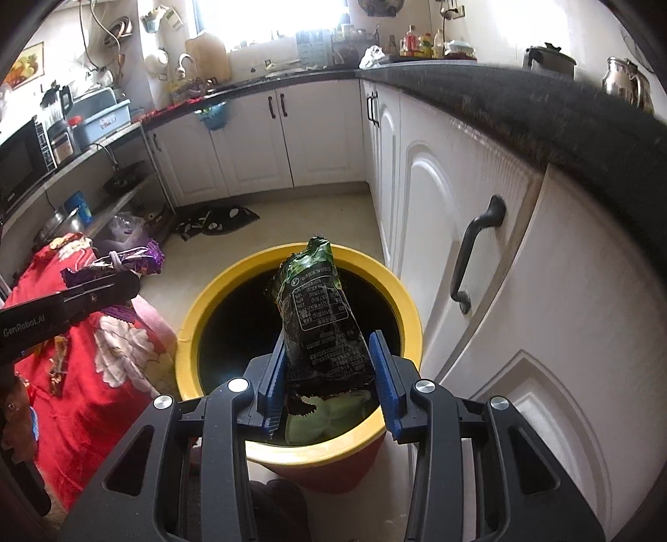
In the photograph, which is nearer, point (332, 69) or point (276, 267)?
point (276, 267)

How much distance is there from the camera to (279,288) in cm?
12.3

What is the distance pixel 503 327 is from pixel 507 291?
28 millimetres

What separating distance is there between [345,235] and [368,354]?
110.5 cm

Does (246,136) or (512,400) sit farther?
(246,136)

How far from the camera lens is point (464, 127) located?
6.96 inches

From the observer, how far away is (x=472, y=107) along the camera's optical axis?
113 mm

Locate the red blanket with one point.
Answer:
(96,367)

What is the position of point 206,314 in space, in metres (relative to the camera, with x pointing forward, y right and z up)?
(0.289, -0.156, -0.050)

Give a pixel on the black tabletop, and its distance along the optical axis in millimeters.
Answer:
(521, 109), 70 millimeters

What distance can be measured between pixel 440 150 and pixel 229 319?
1.117 feet

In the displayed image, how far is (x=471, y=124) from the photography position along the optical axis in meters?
0.161

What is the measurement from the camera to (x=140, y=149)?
111.0cm

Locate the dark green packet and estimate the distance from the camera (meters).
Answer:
[321, 321], 0.105 meters

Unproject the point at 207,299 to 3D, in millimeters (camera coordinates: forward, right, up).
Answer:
(297, -157, -32)

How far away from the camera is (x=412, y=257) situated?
470mm

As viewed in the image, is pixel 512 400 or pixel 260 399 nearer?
pixel 260 399

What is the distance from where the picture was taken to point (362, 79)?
87.5 centimetres

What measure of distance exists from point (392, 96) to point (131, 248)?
51.94 inches

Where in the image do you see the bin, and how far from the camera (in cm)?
(196, 317), 27.8 cm

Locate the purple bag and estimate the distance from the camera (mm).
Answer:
[134, 261], 132 mm

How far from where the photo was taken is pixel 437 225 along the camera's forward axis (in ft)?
0.998
